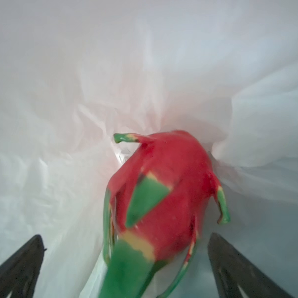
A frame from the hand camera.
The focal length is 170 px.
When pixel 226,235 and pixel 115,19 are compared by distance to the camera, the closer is pixel 226,235.
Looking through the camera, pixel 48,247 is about 19.4cm away.
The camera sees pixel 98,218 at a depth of 20.0cm.
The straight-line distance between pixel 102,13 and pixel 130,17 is 4.0cm.
